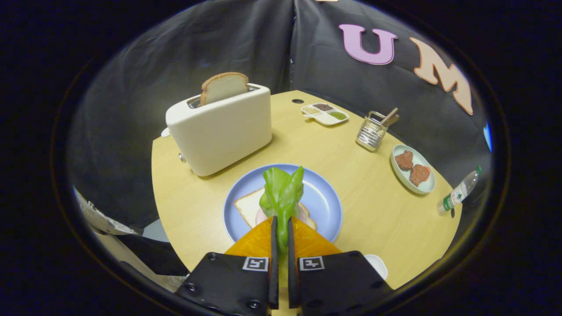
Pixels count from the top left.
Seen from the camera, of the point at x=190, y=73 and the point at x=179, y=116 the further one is the point at x=190, y=73.
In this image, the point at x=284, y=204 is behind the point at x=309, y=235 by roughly 3.0 cm.
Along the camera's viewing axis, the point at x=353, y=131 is 45.8 cm out.
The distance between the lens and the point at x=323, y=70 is 60.4 cm.
